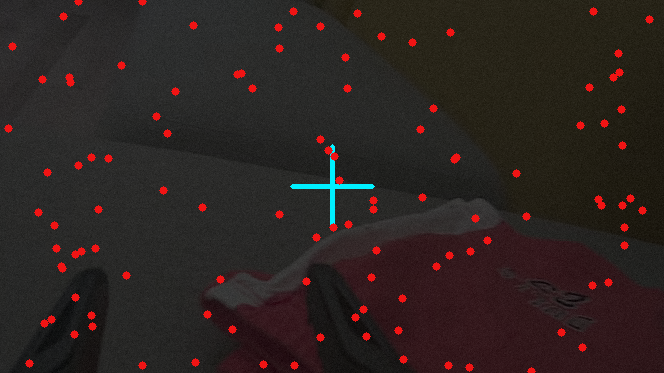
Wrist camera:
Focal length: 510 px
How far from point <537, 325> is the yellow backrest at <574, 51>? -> 22.8 inches
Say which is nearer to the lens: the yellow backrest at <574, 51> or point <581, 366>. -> point <581, 366>
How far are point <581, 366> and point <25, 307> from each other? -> 10.7 inches
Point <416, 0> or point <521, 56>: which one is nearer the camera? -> point <521, 56>
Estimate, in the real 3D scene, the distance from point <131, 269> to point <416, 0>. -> 44.7 inches
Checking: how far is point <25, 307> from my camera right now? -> 8.3 inches
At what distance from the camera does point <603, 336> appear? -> 12.4 inches
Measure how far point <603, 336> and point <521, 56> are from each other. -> 25.2 inches
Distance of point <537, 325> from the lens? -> 12.1 inches
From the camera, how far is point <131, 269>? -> 10.2 inches
